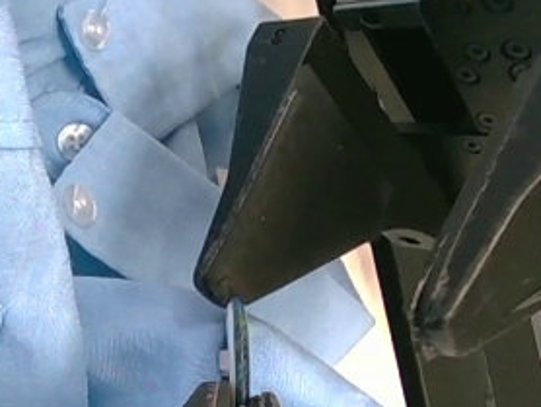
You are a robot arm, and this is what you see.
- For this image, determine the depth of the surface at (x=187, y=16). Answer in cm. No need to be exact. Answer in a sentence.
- That's 28 cm.
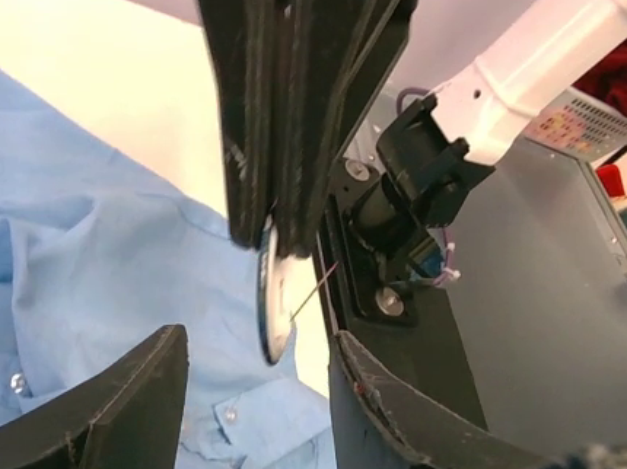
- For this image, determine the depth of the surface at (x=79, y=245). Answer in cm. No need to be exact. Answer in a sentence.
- That's 30 cm.
